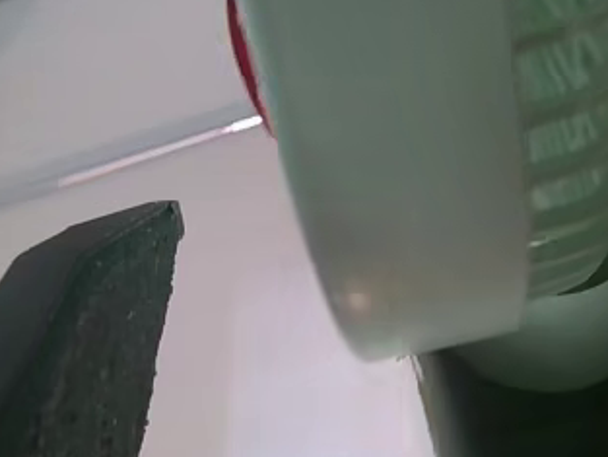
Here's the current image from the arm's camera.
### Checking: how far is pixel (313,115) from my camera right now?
roughly 8.5cm

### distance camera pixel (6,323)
roughly 7.0cm

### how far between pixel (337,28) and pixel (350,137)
roughly 1.3cm

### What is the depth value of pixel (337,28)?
roughly 8.0cm

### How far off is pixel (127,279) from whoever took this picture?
roughly 8.7cm

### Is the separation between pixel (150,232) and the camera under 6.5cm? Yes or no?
no

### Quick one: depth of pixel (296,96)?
roughly 8.4cm

